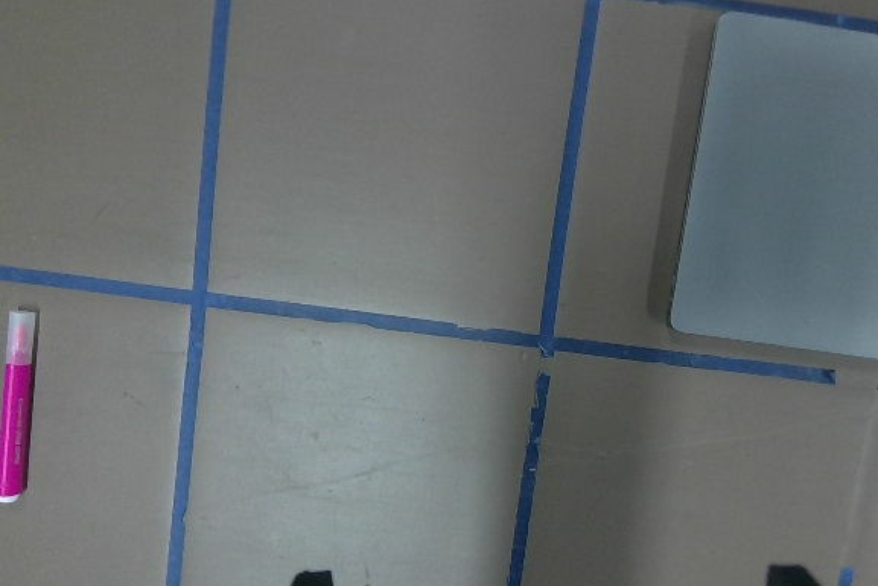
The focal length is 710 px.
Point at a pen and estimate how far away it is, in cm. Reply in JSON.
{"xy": [19, 376], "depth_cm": 48.0}
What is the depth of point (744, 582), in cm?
51.4
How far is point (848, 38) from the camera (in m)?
0.469
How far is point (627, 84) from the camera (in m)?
0.475
